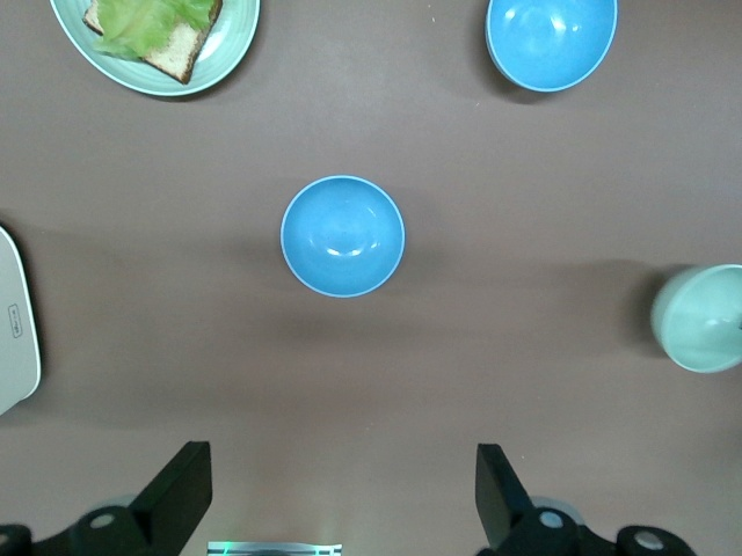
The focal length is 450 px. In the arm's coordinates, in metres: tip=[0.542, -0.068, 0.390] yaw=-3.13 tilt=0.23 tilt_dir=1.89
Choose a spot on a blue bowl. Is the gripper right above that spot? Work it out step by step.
Blue bowl: pixel (341, 226)
Spot straight below the gripper: (341, 238)
Error right in the image: about 0.000 m
Error up in the image: about 0.014 m
Image right, in the arm's axes = (cos(yaw), sin(yaw)) = (cos(-3.13), sin(-3.13)) = (-1.000, -0.012)
Image up, in the arm's axes = (-sin(yaw), cos(yaw)) = (0.012, -1.000)
Move = error right * image right + error up * image up = 0.000 * (-1.000, -0.012) + 0.014 * (0.012, -1.000) = (0.000, -0.014) m
Target = tip + move = (0.542, -0.068) + (0.000, -0.014) = (0.542, -0.082) m
Length of the move = sqrt(0.000^2 + (-0.014)^2) = 0.014 m
Lined up (within 0.02 m)? 0.014 < 0.02, so yes
